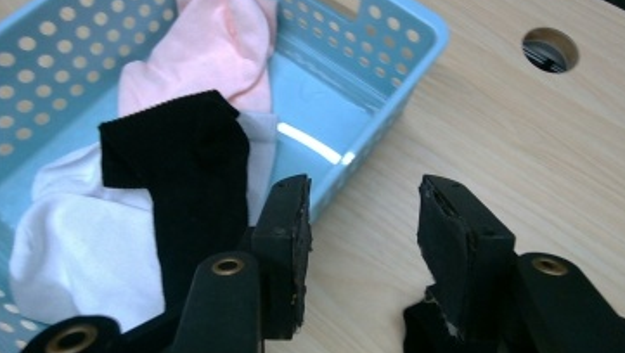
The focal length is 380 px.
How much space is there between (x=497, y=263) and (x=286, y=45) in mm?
278

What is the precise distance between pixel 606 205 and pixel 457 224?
0.857 ft

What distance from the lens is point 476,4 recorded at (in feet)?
1.088

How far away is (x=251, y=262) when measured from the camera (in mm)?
72

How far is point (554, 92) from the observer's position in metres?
0.297

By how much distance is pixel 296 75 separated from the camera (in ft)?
0.992

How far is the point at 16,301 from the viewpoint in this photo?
0.225 metres

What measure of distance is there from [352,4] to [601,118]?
21.8cm

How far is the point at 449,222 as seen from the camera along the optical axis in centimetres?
8.2

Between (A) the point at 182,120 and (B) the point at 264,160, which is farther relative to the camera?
(B) the point at 264,160

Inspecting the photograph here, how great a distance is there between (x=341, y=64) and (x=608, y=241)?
234mm

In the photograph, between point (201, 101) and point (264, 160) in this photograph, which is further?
point (264, 160)

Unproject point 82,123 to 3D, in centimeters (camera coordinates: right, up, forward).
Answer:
(-17.2, 4.0, 29.0)

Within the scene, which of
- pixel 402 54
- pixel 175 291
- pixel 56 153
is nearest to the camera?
pixel 175 291

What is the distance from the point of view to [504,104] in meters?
0.294

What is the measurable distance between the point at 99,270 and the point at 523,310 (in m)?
0.247

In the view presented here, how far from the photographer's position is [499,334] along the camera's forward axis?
0.073m

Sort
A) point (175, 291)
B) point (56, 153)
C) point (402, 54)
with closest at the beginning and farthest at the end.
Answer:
point (175, 291) < point (402, 54) < point (56, 153)

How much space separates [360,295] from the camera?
24.4 centimetres

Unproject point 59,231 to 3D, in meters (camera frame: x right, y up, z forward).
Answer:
(-0.163, -0.035, 0.249)

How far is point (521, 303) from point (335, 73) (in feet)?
0.859

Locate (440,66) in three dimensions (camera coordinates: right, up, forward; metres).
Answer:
(0.107, 0.091, 0.308)

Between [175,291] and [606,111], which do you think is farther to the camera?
[606,111]
